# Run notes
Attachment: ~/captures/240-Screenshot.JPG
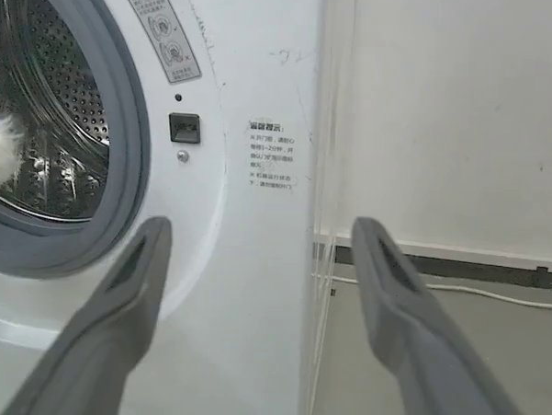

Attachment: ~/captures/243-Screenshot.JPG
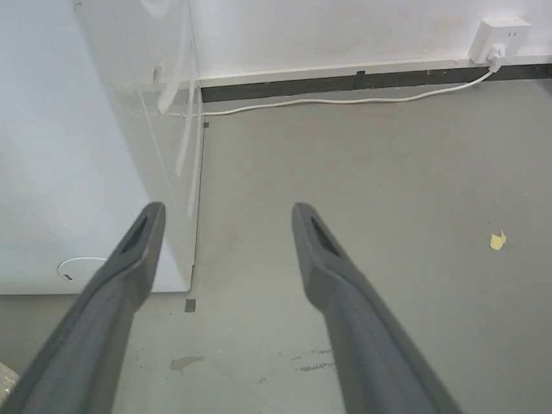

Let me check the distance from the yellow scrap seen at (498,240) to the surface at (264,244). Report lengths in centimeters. ~38.0 cm
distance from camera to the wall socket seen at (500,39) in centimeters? ~75.2 cm
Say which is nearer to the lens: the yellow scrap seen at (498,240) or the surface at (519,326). the surface at (519,326)
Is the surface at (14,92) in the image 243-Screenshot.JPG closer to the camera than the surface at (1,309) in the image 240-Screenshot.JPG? yep
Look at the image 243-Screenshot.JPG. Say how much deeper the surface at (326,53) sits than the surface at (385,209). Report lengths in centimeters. ~12.9 cm
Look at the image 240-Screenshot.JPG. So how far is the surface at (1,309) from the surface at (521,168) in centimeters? ~80.4 cm
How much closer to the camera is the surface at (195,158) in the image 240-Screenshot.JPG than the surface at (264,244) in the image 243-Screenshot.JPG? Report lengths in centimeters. 21.9 cm
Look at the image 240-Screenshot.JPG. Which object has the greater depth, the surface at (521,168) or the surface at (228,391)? the surface at (521,168)
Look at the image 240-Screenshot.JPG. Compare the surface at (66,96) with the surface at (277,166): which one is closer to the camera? the surface at (277,166)
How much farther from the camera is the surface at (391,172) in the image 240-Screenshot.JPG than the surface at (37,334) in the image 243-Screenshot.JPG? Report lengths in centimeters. 41.8 cm
